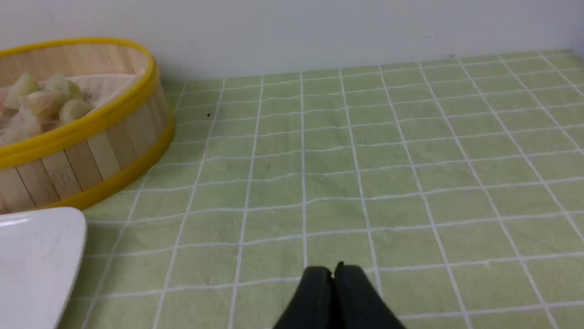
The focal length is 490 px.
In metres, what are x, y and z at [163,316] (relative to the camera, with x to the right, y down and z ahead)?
(-0.081, 0.096, 0.314)

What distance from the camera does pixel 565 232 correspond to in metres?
0.329

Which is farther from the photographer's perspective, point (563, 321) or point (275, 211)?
point (275, 211)

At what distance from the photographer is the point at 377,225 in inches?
14.14

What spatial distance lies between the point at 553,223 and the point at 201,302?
9.70 inches

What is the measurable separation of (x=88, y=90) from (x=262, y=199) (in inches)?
10.84

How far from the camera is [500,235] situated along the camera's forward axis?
335mm

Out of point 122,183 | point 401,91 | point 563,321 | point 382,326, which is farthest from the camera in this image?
point 401,91

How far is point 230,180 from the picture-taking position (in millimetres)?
433

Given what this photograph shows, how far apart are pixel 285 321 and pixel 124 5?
56.5 cm

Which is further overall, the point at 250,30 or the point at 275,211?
the point at 250,30

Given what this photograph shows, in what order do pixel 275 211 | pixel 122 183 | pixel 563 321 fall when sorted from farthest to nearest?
1. pixel 122 183
2. pixel 275 211
3. pixel 563 321

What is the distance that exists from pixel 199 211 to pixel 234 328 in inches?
4.89

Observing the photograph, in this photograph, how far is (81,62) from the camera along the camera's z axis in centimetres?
59.0

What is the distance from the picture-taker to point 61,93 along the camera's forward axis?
0.529m

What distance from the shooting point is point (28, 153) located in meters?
0.386

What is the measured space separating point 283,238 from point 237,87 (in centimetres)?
28.5

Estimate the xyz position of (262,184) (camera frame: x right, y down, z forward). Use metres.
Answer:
(-0.026, 0.017, 0.423)

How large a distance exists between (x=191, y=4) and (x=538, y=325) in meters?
0.480

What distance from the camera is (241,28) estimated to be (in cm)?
58.7

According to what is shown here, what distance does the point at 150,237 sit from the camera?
381 millimetres

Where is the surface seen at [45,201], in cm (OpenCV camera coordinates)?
(-19.8, 3.0, 40.8)

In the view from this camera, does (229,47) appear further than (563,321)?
Yes
